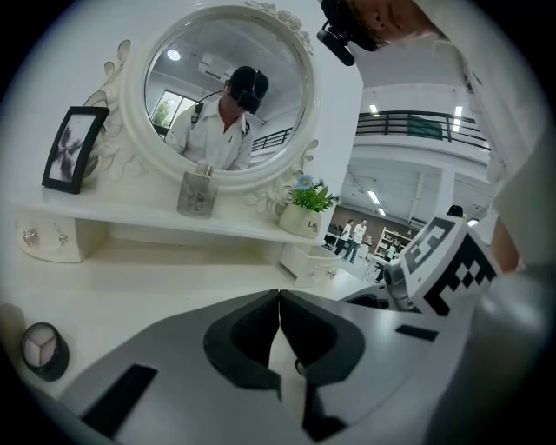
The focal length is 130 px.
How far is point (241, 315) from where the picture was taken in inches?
2.44

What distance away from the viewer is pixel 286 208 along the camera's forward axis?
38.7 cm

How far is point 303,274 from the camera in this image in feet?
0.862

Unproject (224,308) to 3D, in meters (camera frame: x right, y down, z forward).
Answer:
(-0.032, 0.052, 0.068)

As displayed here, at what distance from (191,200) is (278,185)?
25.2 centimetres

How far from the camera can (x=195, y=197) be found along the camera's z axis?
0.644ft

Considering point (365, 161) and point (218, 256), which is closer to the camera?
point (218, 256)

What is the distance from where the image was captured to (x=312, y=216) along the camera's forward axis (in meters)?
0.351

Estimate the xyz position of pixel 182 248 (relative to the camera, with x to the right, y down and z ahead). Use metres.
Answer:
(-0.217, 0.056, 0.258)

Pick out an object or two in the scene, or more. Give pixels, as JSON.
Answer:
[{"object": "oval mirror", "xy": [228, 91]}]

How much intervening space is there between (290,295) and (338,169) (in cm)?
70.9

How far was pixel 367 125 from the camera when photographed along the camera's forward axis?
87.77 inches

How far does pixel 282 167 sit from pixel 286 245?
8.67 inches

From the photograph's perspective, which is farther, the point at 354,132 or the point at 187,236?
the point at 354,132

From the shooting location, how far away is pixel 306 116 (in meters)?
0.367

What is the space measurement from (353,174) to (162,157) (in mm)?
4363

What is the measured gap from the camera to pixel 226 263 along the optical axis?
271 millimetres

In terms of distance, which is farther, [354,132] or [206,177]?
[354,132]
